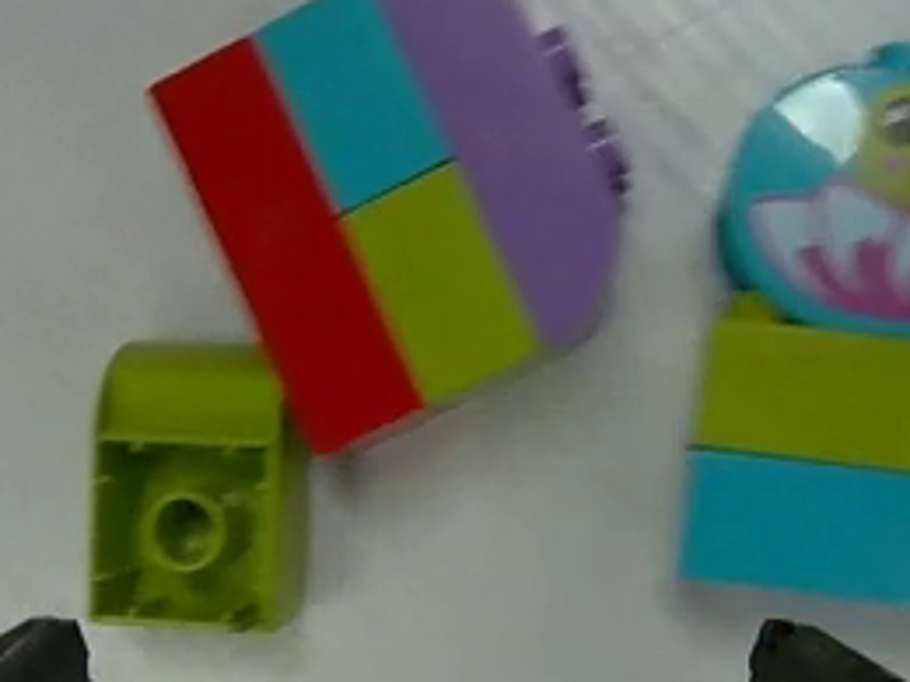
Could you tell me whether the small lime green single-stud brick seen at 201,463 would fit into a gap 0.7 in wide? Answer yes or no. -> no
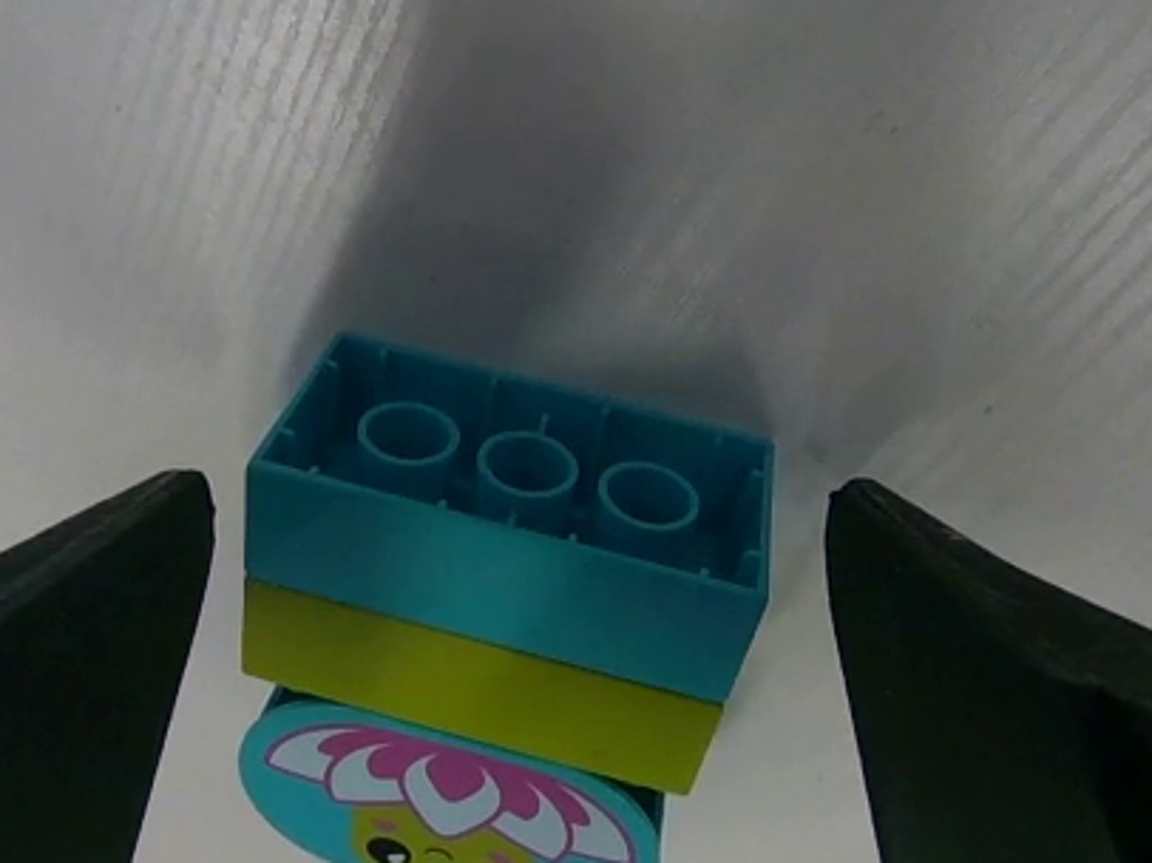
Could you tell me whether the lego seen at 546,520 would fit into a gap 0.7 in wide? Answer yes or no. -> no
